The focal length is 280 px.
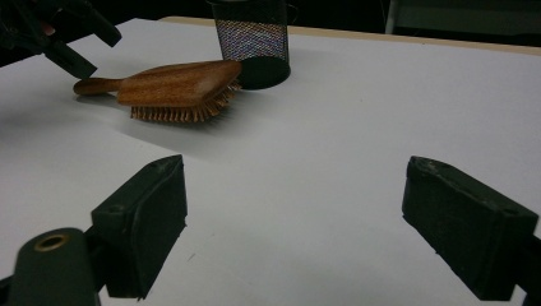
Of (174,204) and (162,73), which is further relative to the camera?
(162,73)

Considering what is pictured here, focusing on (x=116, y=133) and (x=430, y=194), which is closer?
(x=430, y=194)

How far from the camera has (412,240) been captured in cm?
16.9

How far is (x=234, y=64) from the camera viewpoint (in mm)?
263

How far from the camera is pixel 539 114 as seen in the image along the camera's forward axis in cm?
24.5

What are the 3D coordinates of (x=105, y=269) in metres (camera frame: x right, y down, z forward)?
(-0.037, 0.027, 0.063)

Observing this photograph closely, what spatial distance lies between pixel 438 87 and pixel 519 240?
0.275 m

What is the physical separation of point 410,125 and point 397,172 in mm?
64

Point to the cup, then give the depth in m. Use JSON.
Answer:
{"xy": [251, 41], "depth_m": 0.291}

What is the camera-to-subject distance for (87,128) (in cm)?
30.1

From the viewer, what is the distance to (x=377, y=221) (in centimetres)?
18.1

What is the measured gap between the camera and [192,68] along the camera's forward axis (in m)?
0.274

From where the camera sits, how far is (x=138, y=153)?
0.259 meters

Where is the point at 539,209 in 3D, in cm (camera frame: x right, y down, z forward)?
(17.1, 3.6, 17.6)

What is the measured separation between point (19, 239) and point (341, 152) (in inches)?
9.88

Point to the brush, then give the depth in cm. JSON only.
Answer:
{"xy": [172, 87], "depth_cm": 25.8}

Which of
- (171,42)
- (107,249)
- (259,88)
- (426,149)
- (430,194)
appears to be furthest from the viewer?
(171,42)

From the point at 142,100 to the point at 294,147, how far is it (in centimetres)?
15.4

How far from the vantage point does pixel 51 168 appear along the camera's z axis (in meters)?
0.254
